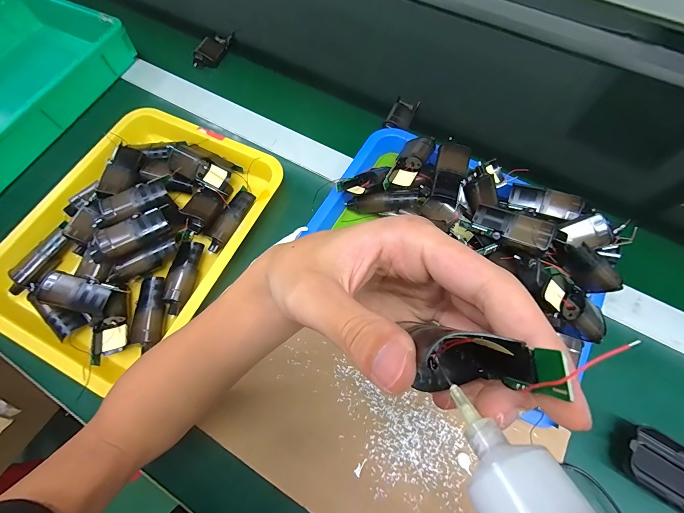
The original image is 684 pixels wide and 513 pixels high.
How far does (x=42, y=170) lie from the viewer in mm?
482

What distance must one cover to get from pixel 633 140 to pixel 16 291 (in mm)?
1190

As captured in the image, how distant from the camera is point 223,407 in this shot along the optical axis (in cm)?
33.3

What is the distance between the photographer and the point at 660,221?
2.462 feet

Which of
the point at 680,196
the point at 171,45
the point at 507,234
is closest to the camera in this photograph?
the point at 507,234

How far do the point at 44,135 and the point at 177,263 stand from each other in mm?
312

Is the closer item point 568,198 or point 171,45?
point 568,198

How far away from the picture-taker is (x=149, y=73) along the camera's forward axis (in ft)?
1.826

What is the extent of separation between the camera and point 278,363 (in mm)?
350

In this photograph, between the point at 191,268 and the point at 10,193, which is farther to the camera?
the point at 10,193

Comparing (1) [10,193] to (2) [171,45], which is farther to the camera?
(2) [171,45]

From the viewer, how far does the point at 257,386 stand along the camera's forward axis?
0.343 meters

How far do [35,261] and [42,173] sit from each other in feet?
0.615

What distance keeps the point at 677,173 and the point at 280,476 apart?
39.28 inches

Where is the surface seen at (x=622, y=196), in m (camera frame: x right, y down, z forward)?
(0.714, -0.153, 0.797)

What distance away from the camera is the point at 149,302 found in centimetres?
35.8

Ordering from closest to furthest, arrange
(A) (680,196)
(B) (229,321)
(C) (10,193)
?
(B) (229,321) → (C) (10,193) → (A) (680,196)

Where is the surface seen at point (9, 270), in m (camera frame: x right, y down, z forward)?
(-0.416, 0.017, 0.393)

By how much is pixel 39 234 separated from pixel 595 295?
67.6 centimetres

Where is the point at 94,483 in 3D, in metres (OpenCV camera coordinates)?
(-0.179, 0.164, 0.227)

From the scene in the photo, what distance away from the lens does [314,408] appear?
335mm

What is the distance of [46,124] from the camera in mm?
459

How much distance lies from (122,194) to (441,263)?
410 millimetres
